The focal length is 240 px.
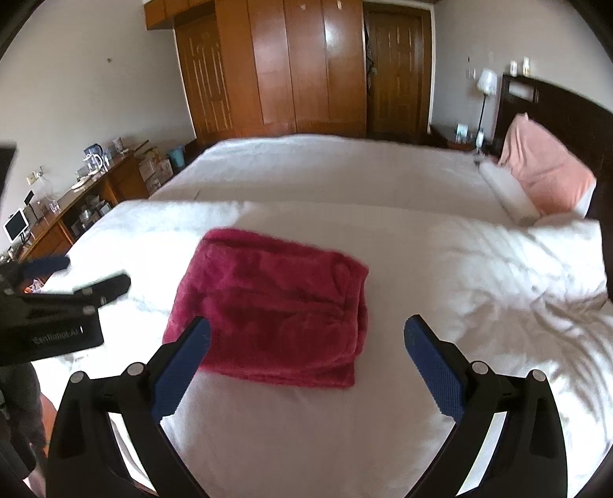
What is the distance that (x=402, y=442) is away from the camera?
0.886ft

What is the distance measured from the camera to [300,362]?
31.6 centimetres

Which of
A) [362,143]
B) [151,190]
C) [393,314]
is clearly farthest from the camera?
[151,190]

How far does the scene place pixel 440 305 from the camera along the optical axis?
0.44 m

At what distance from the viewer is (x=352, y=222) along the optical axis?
0.63m

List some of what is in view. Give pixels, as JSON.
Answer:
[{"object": "pink pillow", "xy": [544, 170]}, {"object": "dark headboard", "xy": [583, 123]}, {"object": "cluttered wooden desk", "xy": [73, 201]}, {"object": "duvet", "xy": [524, 288]}]

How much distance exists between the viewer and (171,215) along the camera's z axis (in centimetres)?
73.0

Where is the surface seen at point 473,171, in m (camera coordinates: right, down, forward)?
(0.996, -0.468, 1.148)

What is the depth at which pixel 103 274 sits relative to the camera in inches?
23.85

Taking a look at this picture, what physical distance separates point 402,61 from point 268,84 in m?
1.92

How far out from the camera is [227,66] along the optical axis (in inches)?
107.32

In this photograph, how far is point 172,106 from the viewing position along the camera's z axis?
299.0cm

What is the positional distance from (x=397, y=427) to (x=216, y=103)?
419.6 centimetres

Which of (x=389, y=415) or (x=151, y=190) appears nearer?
(x=389, y=415)

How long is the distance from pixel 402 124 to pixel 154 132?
3.67 metres

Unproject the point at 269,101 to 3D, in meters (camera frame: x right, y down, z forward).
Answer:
(-0.539, -2.155, 3.075)

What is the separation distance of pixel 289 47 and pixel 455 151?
2613mm

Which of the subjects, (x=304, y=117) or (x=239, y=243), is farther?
(x=304, y=117)
